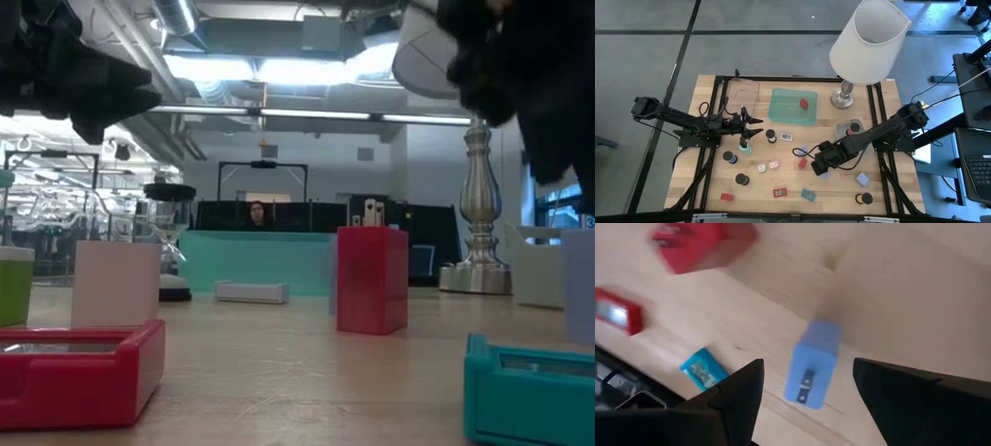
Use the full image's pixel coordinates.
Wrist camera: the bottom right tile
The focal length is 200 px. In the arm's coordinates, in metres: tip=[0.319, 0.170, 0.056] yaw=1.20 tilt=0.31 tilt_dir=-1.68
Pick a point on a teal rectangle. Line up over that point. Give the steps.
Teal rectangle: at (704, 368)
Going straight down, the gripper lands at: (817, 355)
Error right in the picture ≈ -0.127 m
Error up in the picture ≈ -0.061 m
Picture right, in the arm's axes = (cos(yaw), sin(yaw)) = (cos(1.20), sin(1.20)) = (0.362, 0.932)
Picture up, in the arm's axes = (-sin(yaw), cos(yaw)) = (-0.932, 0.362)
Move = error right × picture right + error up × picture up = -0.127 × (0.362, 0.932) + (-0.061) × (-0.932, 0.362) = (0.011, -0.140) m
Target = tip + move = (0.319, 0.170) + (0.011, -0.140) = (0.330, 0.030) m
Length of the move = √(0.011² + (-0.140)²) = 0.140 m
Lined up to begin with (within 0.02 m)? 0.140 ≥ 0.02, so no
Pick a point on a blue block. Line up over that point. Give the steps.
Blue block: at (811, 371)
Going straight down, the gripper lands at: (817, 355)
Error right in the picture ≈ -0.003 m
Error up in the picture ≈ -0.012 m
Picture right, in the arm's axes = (cos(yaw), sin(yaw)) = (cos(1.20), sin(1.20)) = (0.362, 0.932)
Picture up, in the arm's axes = (-sin(yaw), cos(yaw)) = (-0.932, 0.362)
Move = error right × picture right + error up × picture up = -0.003 × (0.362, 0.932) + (-0.012) × (-0.932, 0.362) = (0.010, -0.007) m
Target = tip + move = (0.319, 0.170) + (0.010, -0.007) = (0.329, 0.163) m
Length of the move = √(0.010² + (-0.007)²) = 0.012 m
Lined up to begin with (within 0.02 m)? 0.012 < 0.02, so yes
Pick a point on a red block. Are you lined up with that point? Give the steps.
Red block: at (696, 245)
Going straight down, the gripper lands at: (817, 355)
Error right in the picture ≈ -0.074 m
Error up in the picture ≈ 0.061 m
Picture right, in the arm's axes = (cos(yaw), sin(yaw)) = (cos(1.20), sin(1.20)) = (0.362, 0.932)
Picture up, in the arm's axes = (-sin(yaw), cos(yaw)) = (-0.932, 0.362)
Move = error right × picture right + error up × picture up = -0.074 × (0.362, 0.932) + 0.061 × (-0.932, 0.362) = (-0.084, -0.047) m
Target = tip + move = (0.319, 0.170) + (-0.084, -0.047) = (0.235, 0.123) m
Length of the move = √((-0.084)² + (-0.047)²) = 0.096 m
Lined up (within 0.02 m)? 0.096 ≥ 0.02, so no
